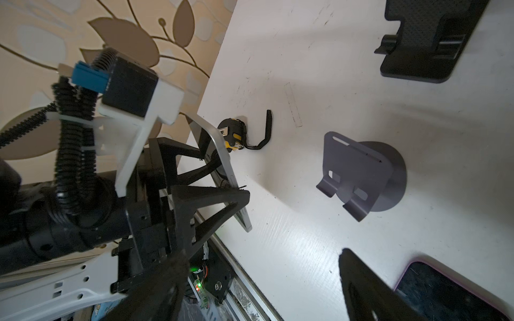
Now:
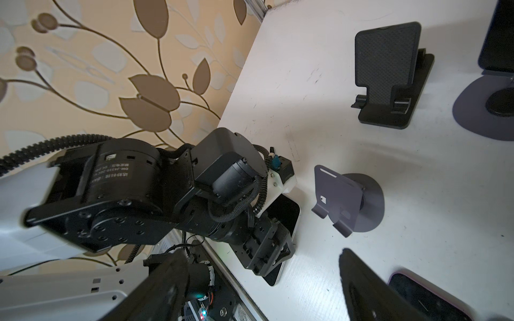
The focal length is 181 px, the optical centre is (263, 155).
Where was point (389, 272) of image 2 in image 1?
[406, 259]
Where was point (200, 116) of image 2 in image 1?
[186, 74]
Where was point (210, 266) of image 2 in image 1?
[204, 242]
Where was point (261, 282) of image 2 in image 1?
[257, 259]
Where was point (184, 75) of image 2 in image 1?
[161, 20]
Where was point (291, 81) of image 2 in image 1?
[294, 25]
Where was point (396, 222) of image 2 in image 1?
[421, 201]
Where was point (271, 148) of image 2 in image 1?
[268, 111]
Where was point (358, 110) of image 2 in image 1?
[382, 57]
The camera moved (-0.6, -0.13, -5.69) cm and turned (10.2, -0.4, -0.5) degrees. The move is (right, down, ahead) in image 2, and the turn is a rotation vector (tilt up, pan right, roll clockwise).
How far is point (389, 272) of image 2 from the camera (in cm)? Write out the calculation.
In image 1: (406, 259)
Lens distortion: small, but non-square pixels can throw off triangulation
Estimated depth ≈ 22.8 cm
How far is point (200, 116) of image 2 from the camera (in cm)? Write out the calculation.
In image 1: (186, 74)
Lens distortion: small
With the camera's turn undone = (186, 74) rotated by (-10.2, 0.4, 0.5) degrees = (193, 110)
Shift in x = 193 - 200 = -7 px, too small to triangulate
Estimated depth ≈ 63.4 cm
